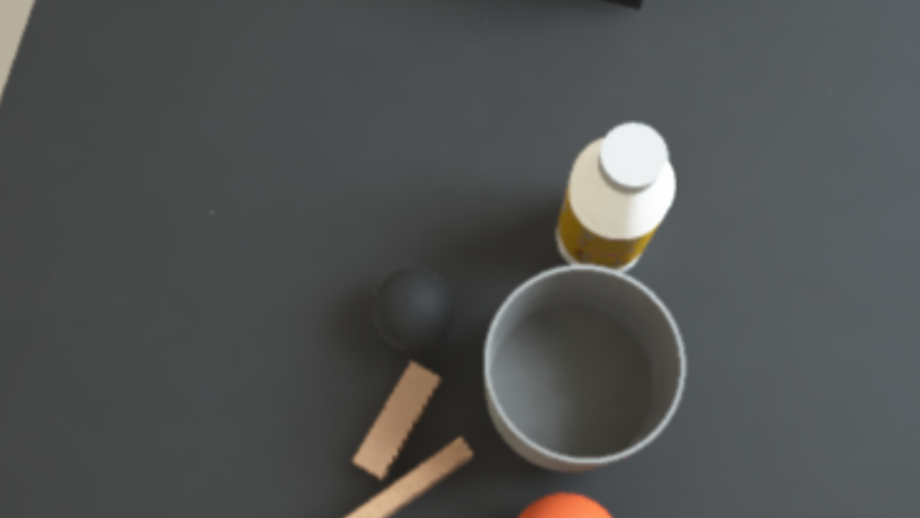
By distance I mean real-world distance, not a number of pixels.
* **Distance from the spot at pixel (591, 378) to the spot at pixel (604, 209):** 11.4 cm
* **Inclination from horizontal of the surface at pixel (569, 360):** 0 degrees
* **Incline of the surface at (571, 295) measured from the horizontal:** 88 degrees
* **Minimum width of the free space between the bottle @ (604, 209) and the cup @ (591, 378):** 1.7 cm
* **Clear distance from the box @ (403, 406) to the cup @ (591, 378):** 2.4 cm
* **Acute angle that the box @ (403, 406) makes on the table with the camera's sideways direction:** 60 degrees
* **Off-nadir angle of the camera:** 15 degrees
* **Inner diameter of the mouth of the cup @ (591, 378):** 9.1 cm
